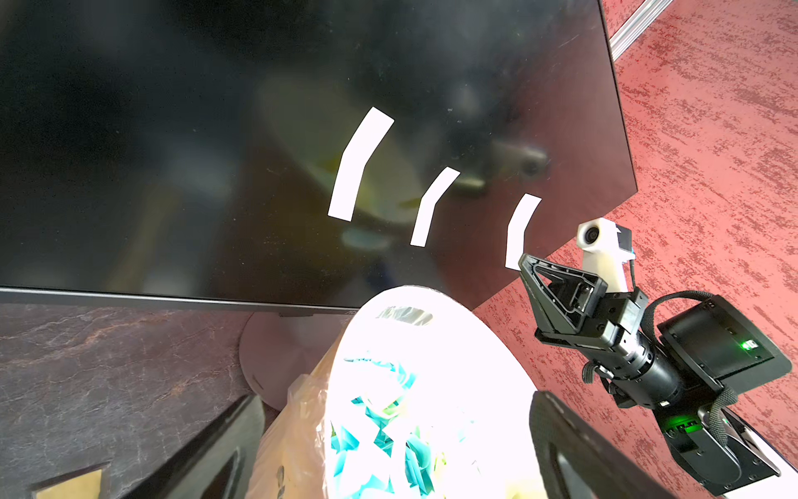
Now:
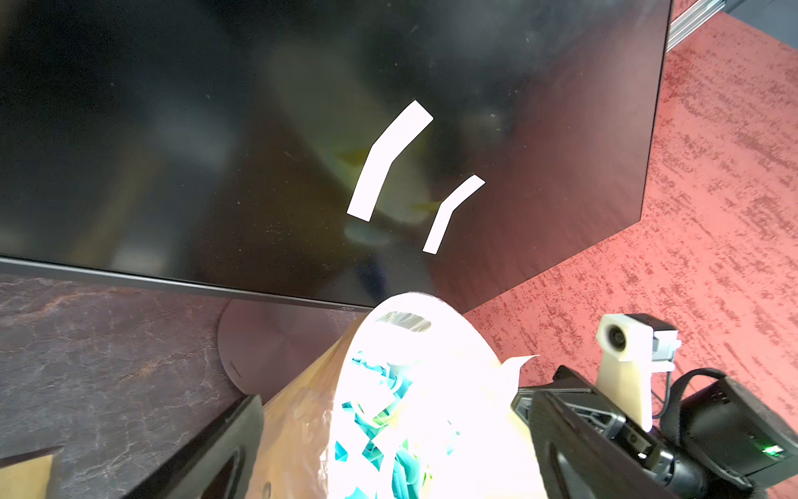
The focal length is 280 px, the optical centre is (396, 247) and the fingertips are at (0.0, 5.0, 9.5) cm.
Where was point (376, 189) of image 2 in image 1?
[353, 191]
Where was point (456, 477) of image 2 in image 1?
[470, 462]
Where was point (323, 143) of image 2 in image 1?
[306, 156]
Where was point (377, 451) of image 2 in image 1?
[389, 439]
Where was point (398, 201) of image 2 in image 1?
[381, 201]
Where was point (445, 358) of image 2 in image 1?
[451, 348]
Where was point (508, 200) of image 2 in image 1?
[490, 187]
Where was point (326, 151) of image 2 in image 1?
[309, 163]
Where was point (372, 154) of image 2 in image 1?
[344, 160]
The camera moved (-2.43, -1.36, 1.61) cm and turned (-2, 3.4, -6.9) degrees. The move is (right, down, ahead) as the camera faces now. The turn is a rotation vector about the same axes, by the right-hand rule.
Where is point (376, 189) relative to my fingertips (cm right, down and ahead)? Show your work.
In image 1: (353, 191)
Lens distortion: small
Without the rotation = (353, 191) rotated by (2, -3.4, 6.9) degrees = (343, 174)
Parallax in x = 343 - 376 = -33 px
Pixels from centre = 343 - 396 = -53 px
Depth = (focal length × move right - pixels from centre × move ahead) / parallax = (280 × (-2.43) - (-53) × 1.61) / (-33) = (-680.4 - (-85.33)) / (-33) = -595.07 / (-33) = 18.0 cm
Right of the camera ≈ -1.3 cm
Down from the camera ≈ -3.5 cm
Offset = (right, down, depth) - fingertips = (-1.3, -3.5, 18.0) - (0.0, 5.0, 9.5) = (-1.3, -8.5, 8.5) cm
Between the fingers? no
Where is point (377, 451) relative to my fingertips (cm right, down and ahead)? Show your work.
In image 1: (389, 439)
Lens distortion: small
Without the rotation = (389, 439) rotated by (2, -3.4, 6.9) degrees = (351, 423)
Parallax in y = 423 - 451 = -28 px
Pixels from centre = 423 - 247 = 176 px
Depth = (focal length × move down - pixels from centre × move ahead) / parallax = (280 × (-1.36) - 176 × 1.61) / (-28) = (-380.8 - 283.36) / (-28) = -664.16 / (-28) = 23.7 cm
Right of the camera ≈ -1.6 cm
Down from the camera ≈ 16.2 cm
Offset = (right, down, depth) - fingertips = (-1.6, 16.2, 23.7) - (0.0, 5.0, 9.5) = (-1.6, 11.2, 14.2) cm
Between the fingers? no
